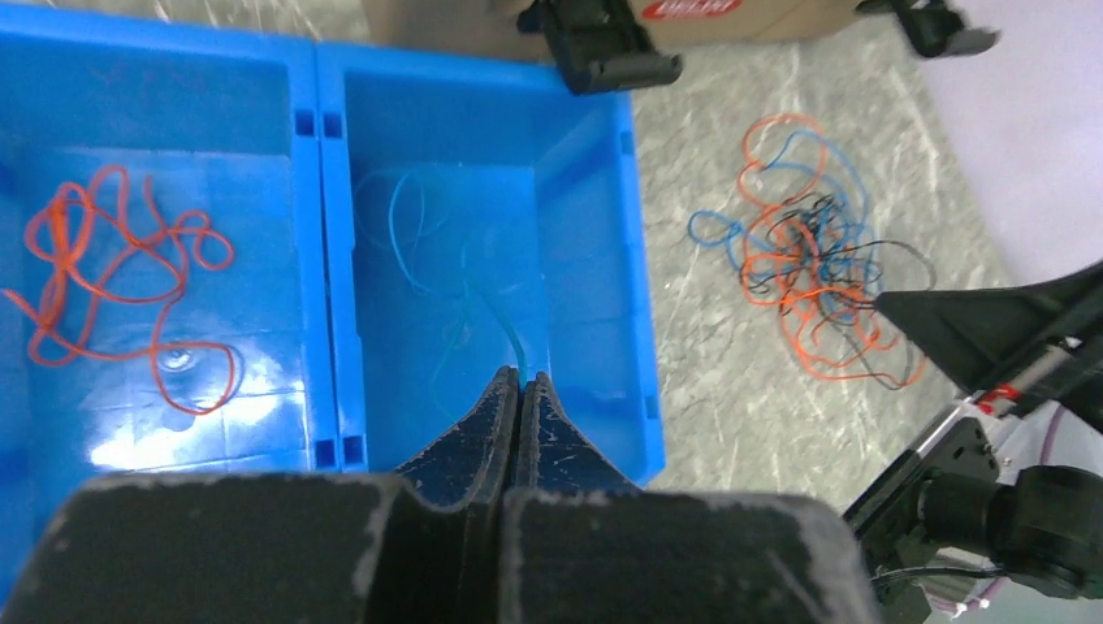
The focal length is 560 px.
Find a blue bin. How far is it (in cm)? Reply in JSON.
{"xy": [484, 217], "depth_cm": 37.0}
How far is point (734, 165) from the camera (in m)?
0.459
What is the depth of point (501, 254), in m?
0.372
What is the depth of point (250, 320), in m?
0.310
